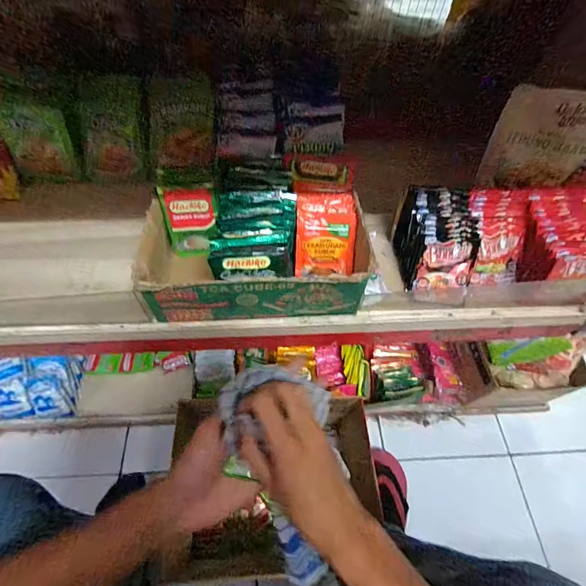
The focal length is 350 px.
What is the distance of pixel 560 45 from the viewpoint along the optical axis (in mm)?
517

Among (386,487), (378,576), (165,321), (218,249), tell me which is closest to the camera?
(378,576)

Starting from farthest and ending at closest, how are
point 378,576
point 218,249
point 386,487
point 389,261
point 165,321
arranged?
point 386,487 > point 389,261 > point 165,321 > point 218,249 > point 378,576

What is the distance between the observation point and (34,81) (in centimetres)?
45.6

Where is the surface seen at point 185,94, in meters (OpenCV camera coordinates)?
(-0.163, -0.301, 0.531)

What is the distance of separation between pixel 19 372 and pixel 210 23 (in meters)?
0.754

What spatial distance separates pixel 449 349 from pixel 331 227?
0.540m

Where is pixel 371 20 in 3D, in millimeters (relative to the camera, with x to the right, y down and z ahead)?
(118, -407, 530)

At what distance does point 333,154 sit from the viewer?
1.812 ft

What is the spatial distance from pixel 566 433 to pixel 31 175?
1.281 m

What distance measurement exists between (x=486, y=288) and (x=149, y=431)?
76.8 centimetres

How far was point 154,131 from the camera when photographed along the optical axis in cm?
54.6

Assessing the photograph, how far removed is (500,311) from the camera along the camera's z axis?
457 millimetres

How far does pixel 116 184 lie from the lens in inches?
22.13

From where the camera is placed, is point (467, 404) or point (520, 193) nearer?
point (520, 193)

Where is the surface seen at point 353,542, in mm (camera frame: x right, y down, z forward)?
(49, 201, 283)

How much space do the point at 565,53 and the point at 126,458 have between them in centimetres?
109.5

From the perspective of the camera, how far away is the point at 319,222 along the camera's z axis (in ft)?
1.423

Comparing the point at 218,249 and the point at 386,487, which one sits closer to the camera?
the point at 218,249

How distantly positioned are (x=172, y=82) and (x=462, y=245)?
473mm

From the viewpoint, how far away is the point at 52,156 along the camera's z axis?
513 mm

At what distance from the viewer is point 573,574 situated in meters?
0.866

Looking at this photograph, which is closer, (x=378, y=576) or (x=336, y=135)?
(x=378, y=576)
